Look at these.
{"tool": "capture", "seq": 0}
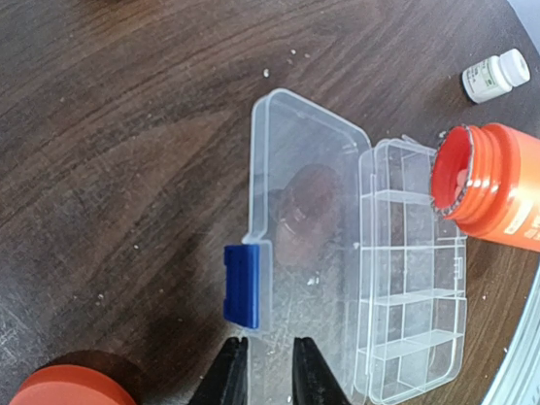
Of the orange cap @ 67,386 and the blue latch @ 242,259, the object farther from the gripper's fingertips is the orange cap.
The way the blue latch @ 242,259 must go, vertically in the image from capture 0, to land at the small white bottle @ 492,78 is up.
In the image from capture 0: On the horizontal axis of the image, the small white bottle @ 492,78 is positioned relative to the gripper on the right.
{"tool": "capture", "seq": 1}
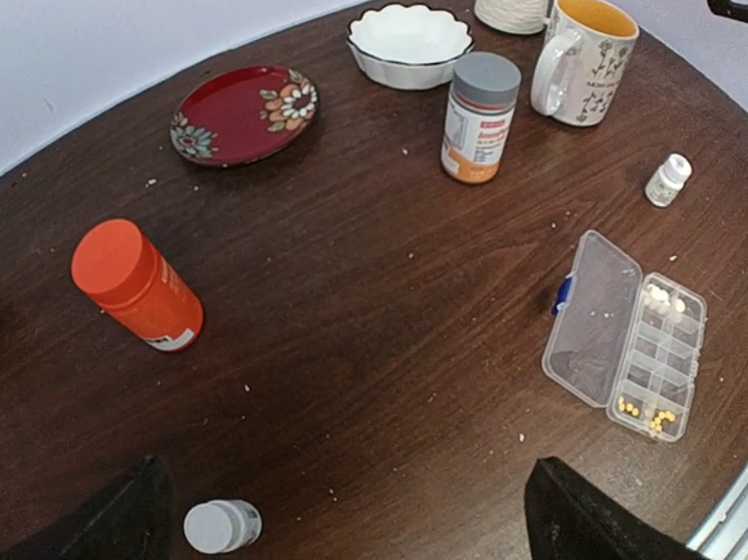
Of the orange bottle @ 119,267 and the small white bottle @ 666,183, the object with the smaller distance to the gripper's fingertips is the orange bottle.
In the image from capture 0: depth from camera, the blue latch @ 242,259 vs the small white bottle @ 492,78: closer
